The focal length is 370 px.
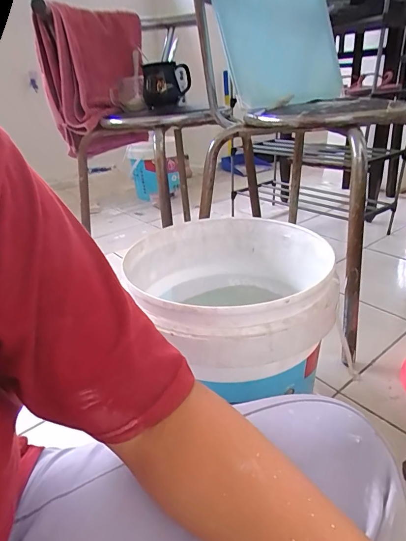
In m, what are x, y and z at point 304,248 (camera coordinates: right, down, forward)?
(0.162, -0.036, 0.589)

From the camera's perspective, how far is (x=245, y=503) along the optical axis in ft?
0.783

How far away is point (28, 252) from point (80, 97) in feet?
2.723

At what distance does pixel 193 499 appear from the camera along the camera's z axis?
10.27 inches

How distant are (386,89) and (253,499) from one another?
1.241m

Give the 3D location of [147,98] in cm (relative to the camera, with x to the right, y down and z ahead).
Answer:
(-13.4, -41.7, 89.4)

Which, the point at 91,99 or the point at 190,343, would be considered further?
the point at 91,99

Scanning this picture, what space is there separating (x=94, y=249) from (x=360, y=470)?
27.1 centimetres

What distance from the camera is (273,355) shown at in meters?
0.409

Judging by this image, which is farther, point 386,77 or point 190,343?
point 386,77

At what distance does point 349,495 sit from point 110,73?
39.87 inches

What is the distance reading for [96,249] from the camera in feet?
0.930

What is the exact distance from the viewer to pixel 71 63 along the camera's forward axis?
89.9cm

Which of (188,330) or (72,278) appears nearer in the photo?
(72,278)

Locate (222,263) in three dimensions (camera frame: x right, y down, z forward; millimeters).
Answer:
(36, -13, 677)

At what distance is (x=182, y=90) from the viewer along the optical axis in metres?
0.941

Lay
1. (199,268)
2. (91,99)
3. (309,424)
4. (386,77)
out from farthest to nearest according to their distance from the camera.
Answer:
1. (386,77)
2. (91,99)
3. (199,268)
4. (309,424)

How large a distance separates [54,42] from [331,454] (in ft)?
3.314

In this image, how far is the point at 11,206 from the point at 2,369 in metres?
0.107

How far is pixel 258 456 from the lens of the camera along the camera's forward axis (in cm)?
25.5

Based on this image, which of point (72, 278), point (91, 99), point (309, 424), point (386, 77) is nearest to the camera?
point (72, 278)

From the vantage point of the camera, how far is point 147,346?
0.923ft

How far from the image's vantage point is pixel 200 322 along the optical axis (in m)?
0.404
